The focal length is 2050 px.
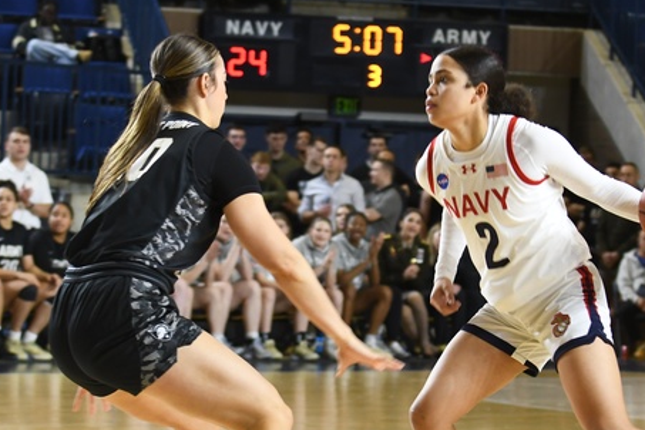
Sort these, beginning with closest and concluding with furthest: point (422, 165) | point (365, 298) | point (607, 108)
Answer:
point (422, 165), point (365, 298), point (607, 108)

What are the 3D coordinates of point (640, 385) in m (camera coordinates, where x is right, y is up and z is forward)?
(2.63, -1.41, 16.88)

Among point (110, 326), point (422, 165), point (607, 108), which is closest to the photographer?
point (110, 326)

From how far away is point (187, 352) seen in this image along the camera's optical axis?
583 centimetres

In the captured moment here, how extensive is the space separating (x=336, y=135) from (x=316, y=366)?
14.1 feet

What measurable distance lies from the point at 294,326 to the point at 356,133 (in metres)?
3.36

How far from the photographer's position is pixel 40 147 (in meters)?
20.7

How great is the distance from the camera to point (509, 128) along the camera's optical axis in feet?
21.8

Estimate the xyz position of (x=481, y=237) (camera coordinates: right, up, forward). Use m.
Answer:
(0.52, -0.07, 6.73)

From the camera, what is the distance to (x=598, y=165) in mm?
22897

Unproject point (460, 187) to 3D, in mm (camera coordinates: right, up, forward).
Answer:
(453, 91, 6732)

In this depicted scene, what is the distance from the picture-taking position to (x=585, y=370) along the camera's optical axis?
6.41m

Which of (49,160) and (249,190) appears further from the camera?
(49,160)

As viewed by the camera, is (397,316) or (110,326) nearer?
(110,326)

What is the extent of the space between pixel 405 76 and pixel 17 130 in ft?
15.6

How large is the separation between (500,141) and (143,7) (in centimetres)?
1526

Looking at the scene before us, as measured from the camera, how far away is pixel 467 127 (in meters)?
6.66

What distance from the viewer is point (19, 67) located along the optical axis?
20581 millimetres

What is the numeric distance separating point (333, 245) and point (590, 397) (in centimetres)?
1316

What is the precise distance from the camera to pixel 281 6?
23504mm

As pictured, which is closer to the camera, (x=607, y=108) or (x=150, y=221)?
(x=150, y=221)

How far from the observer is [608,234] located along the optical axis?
20.9m

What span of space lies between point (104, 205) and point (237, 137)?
1381 cm
